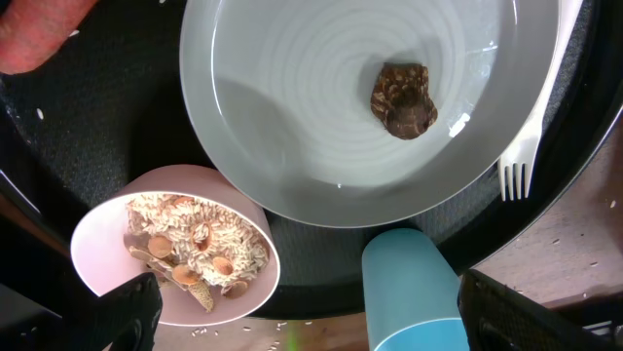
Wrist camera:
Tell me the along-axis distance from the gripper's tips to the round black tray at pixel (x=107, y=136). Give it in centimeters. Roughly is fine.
11 cm in the pointing direction.
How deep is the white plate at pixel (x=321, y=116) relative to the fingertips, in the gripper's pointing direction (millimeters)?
111 mm in the pointing direction.
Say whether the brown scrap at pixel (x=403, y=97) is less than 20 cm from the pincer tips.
yes
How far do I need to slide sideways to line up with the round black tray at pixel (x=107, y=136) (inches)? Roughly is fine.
5 in left to line up with the round black tray at pixel (x=107, y=136).
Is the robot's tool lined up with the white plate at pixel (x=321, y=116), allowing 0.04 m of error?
yes
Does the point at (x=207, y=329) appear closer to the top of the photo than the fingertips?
No.
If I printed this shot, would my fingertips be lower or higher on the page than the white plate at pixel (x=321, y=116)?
The fingertips are lower in the shot.
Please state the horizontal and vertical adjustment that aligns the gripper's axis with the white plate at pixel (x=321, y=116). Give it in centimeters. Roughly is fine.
To center the white plate at pixel (x=321, y=116) on the tool axis, the gripper moves 1 cm right and 2 cm up.
